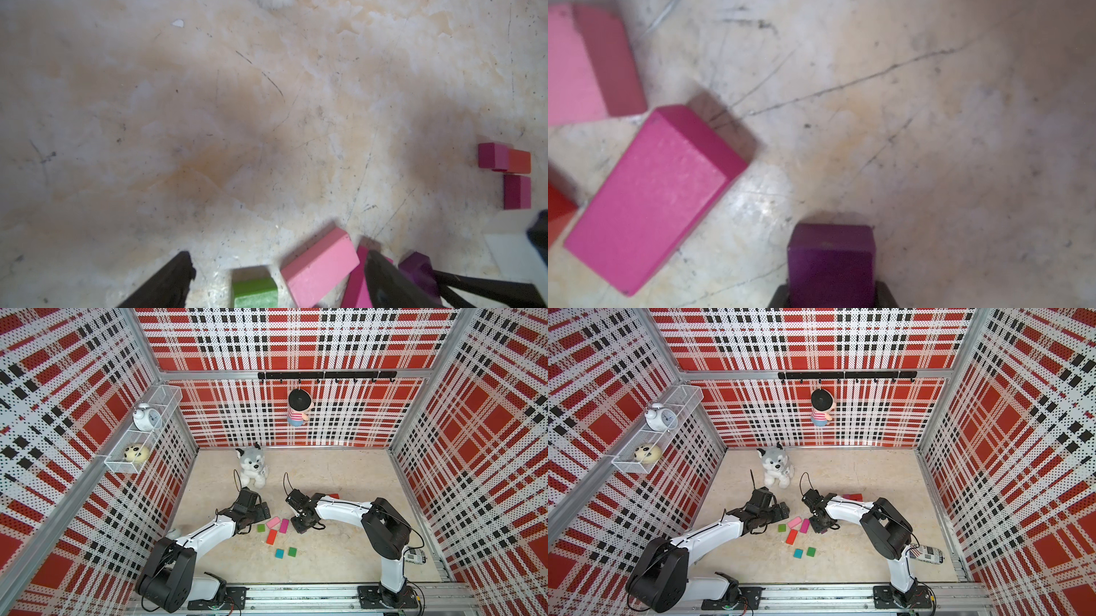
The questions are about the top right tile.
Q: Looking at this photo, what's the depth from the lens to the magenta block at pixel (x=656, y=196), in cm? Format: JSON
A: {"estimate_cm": 7.8}
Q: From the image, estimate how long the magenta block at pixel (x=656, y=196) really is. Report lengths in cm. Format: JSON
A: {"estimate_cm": 6.2}
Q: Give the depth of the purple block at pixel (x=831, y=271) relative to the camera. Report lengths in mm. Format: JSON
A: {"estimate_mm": 80}
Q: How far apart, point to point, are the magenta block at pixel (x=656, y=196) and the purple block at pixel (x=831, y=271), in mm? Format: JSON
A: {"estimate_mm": 61}
